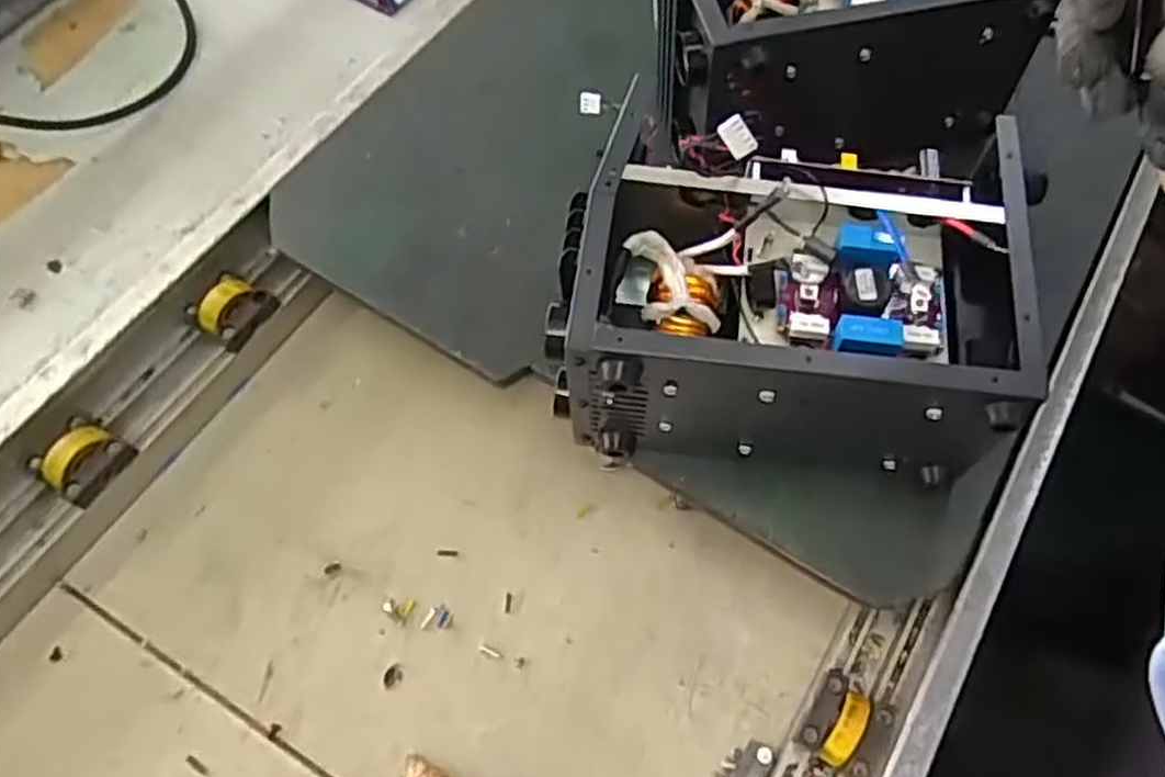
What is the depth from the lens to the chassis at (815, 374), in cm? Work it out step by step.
Opposite edges: (543, 333), (1042, 333)
True size parallel to the image plane: about 33.0 cm
Apparent size = 1042 - 543 = 499 px
Focal length: about 840 px
Depth = focal length * true size / apparent size = 840 * 33.0 / 499 = 55.6 cm
